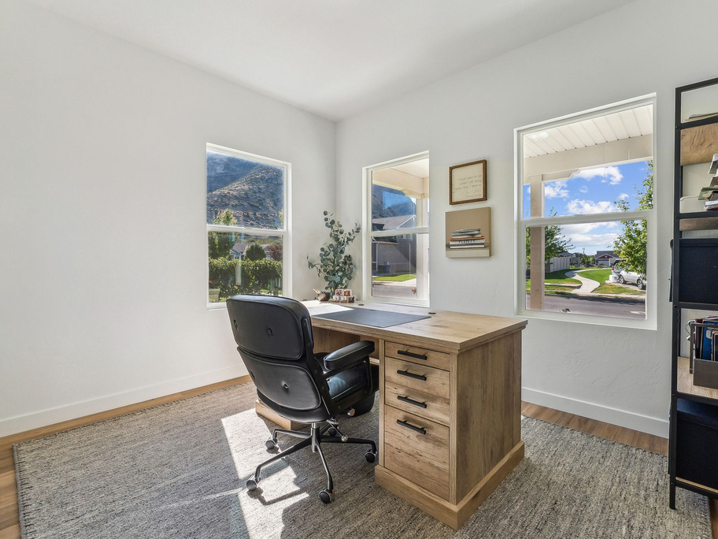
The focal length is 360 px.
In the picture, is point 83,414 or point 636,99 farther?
point 83,414

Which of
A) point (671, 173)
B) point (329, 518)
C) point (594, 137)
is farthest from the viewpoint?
point (594, 137)

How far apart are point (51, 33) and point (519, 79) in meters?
3.41

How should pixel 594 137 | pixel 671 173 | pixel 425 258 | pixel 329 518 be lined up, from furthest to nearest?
pixel 425 258
pixel 594 137
pixel 671 173
pixel 329 518

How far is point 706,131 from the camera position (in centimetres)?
156

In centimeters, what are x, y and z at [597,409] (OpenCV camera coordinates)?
(168, 98, 243)

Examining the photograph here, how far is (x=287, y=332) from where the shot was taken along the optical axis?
1.58 meters

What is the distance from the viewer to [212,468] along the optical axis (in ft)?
6.60

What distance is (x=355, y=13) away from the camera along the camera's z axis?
245 cm

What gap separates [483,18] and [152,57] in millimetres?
2601

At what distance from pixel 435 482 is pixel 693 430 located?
3.83 feet

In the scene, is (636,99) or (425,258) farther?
(425,258)

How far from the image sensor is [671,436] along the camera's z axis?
156cm

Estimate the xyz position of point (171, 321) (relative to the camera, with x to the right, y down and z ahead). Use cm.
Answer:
(-158, 44, 311)

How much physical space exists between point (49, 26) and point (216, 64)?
3.54ft

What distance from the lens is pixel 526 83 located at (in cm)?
276

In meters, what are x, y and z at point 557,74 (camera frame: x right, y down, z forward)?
(1.49, -1.46, 2.60)

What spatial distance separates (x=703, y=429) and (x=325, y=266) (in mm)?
3277

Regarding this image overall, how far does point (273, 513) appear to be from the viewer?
1635mm

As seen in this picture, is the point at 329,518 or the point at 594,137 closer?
the point at 329,518

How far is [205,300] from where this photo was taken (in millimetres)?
3305

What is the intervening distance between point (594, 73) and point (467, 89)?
1.00 meters

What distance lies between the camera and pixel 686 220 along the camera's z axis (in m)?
1.68
